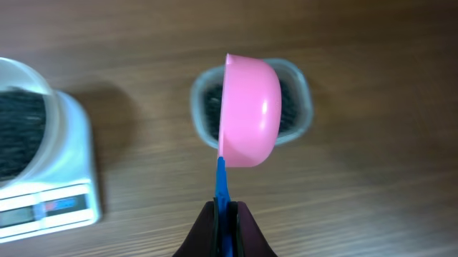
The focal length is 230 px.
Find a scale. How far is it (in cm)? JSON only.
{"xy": [50, 204], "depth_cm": 33.4}
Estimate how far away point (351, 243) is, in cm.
36.7
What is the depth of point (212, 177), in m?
0.371
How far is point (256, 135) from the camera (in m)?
0.129
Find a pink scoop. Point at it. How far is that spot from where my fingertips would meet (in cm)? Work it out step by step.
Where the fingertips would meet: pixel (226, 213), depth ≈ 9.5 cm
Pink scoop: pixel (252, 93), depth ≈ 12.7 cm
Forward = object depth - fingertip depth = 12.7 - 9.5 = 3.2 cm
Right of the fingertips ≈ 1.4 cm
Down from the fingertips ≈ -5.4 cm
Total distance = √(forward² + right² + down²) = √(3.2² + 1.4² + (-5.4)²) = 6.4 cm
